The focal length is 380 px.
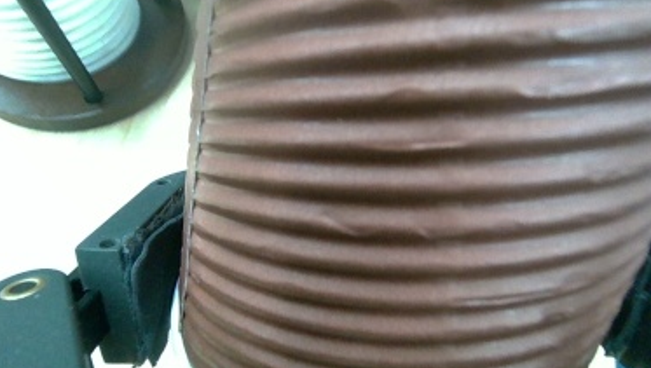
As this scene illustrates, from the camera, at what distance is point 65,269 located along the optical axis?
152 millimetres

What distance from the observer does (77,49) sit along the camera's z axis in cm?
15.7

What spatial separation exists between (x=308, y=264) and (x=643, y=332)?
6.0 cm

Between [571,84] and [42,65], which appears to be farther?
[42,65]

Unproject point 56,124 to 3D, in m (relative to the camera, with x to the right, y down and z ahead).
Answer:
(-0.120, -0.027, 0.168)

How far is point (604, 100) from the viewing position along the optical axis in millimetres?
41

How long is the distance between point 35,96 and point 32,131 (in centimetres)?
1.7

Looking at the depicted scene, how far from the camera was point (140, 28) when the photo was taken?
18.6cm

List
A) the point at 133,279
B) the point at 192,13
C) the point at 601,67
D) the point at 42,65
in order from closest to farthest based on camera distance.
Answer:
the point at 601,67, the point at 133,279, the point at 42,65, the point at 192,13

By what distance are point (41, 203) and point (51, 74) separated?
56mm

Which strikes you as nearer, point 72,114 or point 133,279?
point 133,279

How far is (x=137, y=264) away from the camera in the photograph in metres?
0.067

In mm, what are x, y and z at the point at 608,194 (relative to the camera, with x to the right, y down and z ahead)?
(33, 1, 44)

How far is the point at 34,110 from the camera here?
0.539ft

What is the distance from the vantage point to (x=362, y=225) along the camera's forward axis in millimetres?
44

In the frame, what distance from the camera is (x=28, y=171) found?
6.48 inches

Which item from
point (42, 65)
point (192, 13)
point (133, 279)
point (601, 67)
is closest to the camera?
point (601, 67)

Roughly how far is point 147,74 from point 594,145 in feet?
0.607

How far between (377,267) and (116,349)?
0.056 metres

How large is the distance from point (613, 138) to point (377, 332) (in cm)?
3.5

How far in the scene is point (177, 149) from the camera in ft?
0.588

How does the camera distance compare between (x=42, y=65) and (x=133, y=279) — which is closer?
(x=133, y=279)

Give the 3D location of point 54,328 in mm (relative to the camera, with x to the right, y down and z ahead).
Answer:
(-37, 20, 51)
